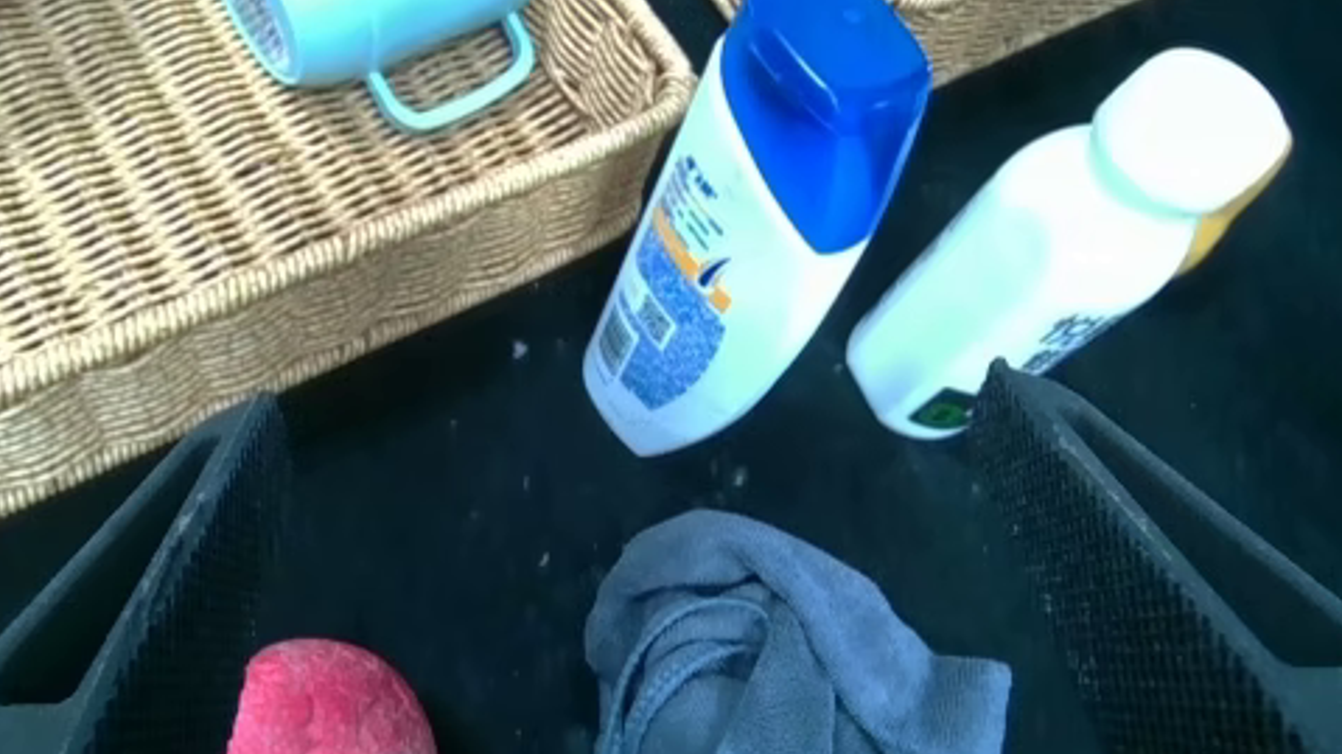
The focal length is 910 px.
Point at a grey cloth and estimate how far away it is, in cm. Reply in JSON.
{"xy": [802, 738], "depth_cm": 22.4}
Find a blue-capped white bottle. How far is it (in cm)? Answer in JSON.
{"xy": [794, 138], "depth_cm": 19.0}
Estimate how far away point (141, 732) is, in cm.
7.9
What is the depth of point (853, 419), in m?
0.343
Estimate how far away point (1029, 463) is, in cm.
10.5
